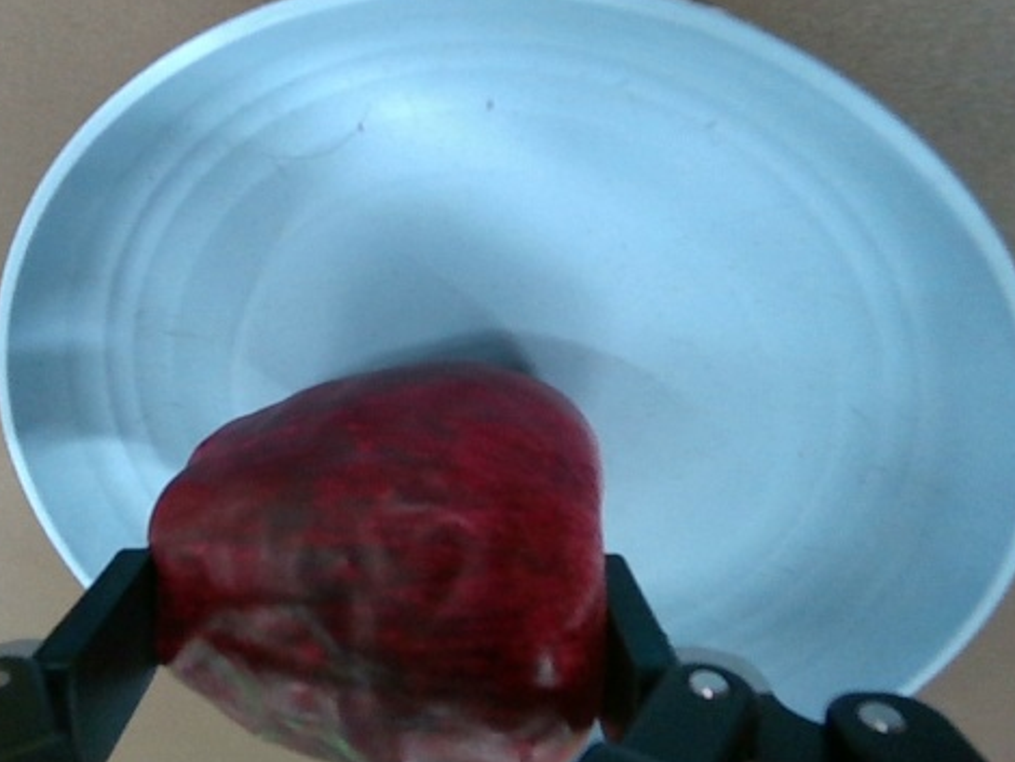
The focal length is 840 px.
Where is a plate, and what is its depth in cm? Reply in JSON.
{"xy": [586, 182], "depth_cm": 15.0}
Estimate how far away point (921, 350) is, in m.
0.150
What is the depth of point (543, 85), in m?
0.140
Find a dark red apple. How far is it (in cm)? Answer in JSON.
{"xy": [381, 545], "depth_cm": 11.8}
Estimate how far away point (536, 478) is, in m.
0.127
